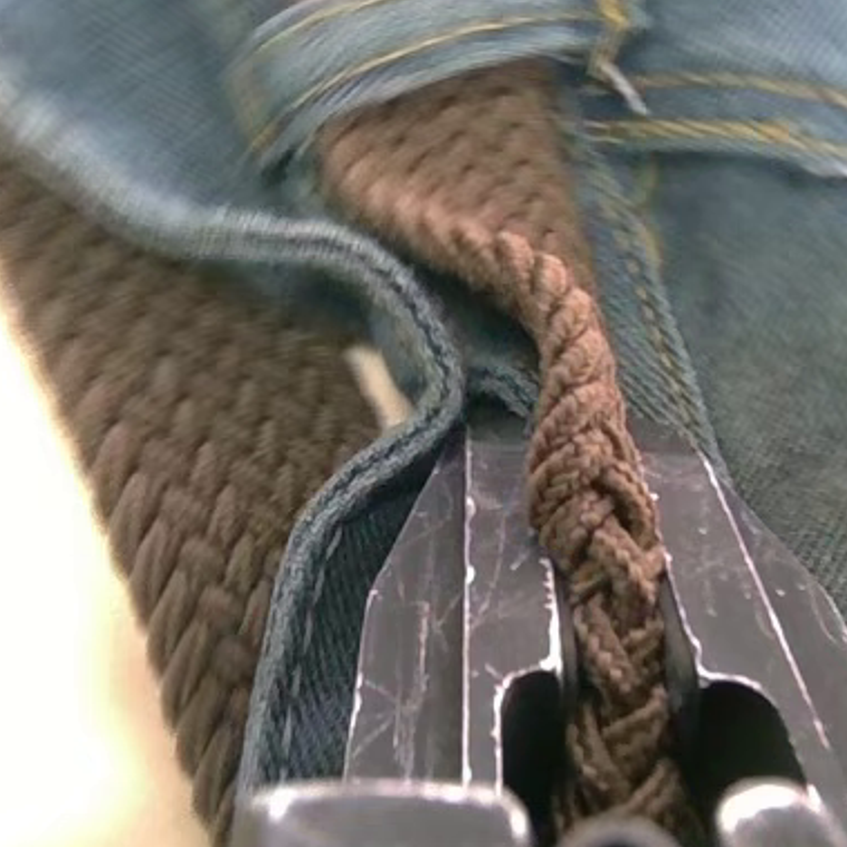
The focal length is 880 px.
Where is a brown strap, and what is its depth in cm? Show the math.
Pixel: (213, 410)
Endpoints: (89, 485), (354, 383)
Size in the image = sqrt((354 - 89)^2 + (485 - 383)^2) = 284 px
Actual size ≈ 3.0 cm
Distance from the camera = focal length * actual size / size in the image = 880 * 3.0 / 284 = 9.3 cm
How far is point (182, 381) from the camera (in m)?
0.097
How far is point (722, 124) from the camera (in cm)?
10.7
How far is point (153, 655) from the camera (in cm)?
8.9
